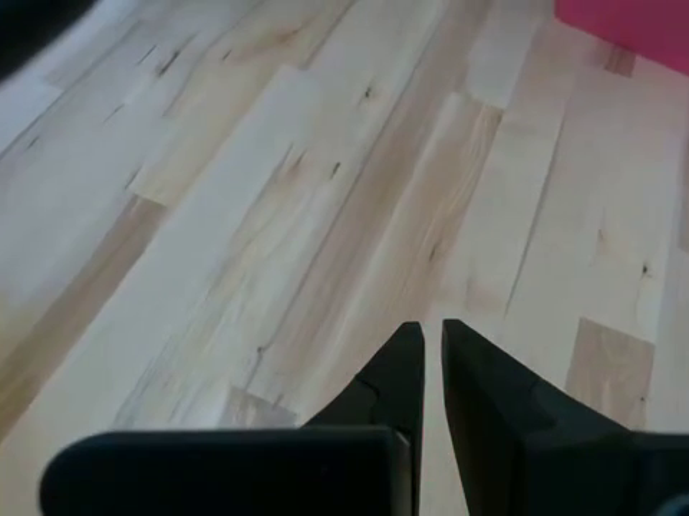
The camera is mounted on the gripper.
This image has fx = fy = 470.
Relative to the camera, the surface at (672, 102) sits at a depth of fourteen inches.
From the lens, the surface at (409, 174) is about thirteen inches away.
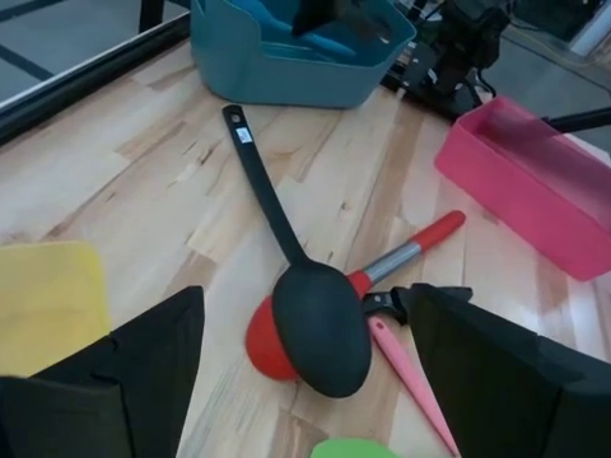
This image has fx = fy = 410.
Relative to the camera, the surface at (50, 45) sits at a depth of seventy-one inches.
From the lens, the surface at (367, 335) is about twelve inches away.
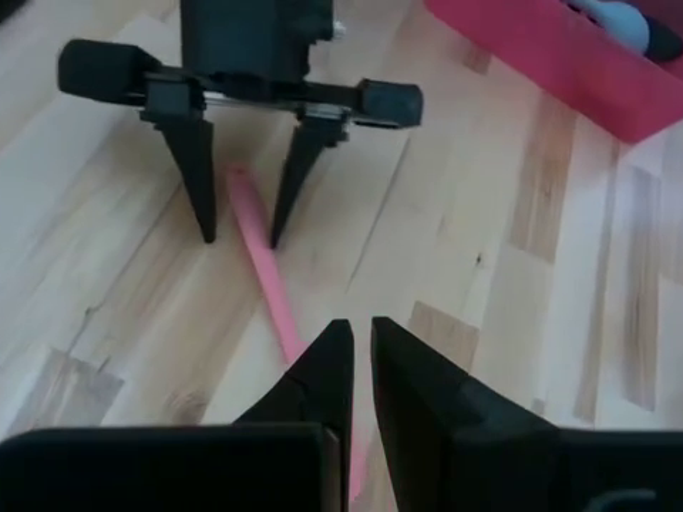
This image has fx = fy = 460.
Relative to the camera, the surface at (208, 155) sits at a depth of ten inches.
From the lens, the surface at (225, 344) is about ten inches away.
